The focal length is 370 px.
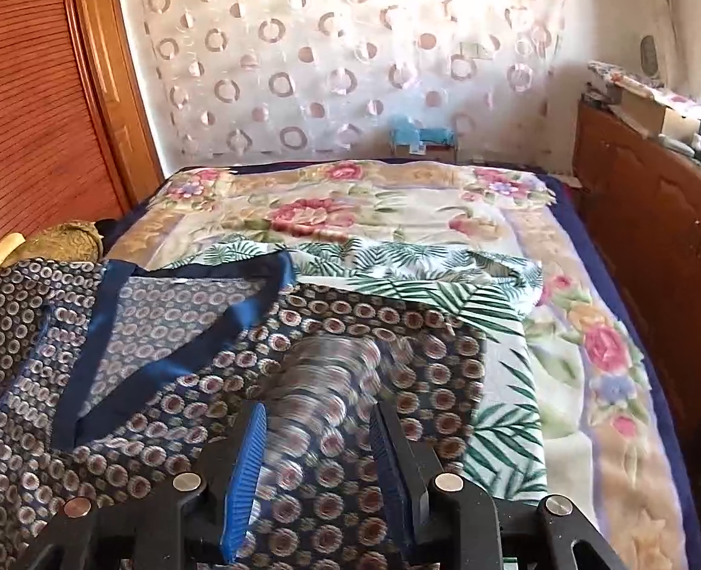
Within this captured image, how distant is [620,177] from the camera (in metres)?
1.31

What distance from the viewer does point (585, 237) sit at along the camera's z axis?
94.7cm

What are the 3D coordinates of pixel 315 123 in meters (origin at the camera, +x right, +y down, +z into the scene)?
(-0.177, -0.903, 1.951)

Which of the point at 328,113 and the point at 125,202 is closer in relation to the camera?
the point at 125,202

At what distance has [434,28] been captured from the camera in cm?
153.9

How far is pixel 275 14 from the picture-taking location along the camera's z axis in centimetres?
158.1

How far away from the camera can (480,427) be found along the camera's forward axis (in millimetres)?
215

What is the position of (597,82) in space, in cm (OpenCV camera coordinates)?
(125.7, -103.7, 137.6)

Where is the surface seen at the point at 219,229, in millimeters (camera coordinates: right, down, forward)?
(-392, -173, 1080)

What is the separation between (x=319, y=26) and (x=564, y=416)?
196.1 centimetres

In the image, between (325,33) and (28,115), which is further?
(325,33)

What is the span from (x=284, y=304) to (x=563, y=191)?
1281 millimetres

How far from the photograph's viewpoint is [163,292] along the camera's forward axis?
35.5 cm

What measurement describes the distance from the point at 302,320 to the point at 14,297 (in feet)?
1.17

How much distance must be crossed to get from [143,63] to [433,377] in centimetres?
246.1

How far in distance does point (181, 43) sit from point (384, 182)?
5.164ft

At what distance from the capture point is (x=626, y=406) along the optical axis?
0.49m

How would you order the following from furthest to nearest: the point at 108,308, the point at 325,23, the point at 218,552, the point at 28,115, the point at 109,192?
the point at 325,23 > the point at 109,192 > the point at 28,115 > the point at 108,308 > the point at 218,552

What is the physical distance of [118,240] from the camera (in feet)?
3.35

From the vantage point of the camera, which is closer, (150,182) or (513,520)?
(513,520)

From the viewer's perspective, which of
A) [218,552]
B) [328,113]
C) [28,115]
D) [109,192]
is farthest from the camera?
[328,113]

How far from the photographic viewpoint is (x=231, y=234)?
1.04 m

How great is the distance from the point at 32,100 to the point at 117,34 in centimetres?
119.2
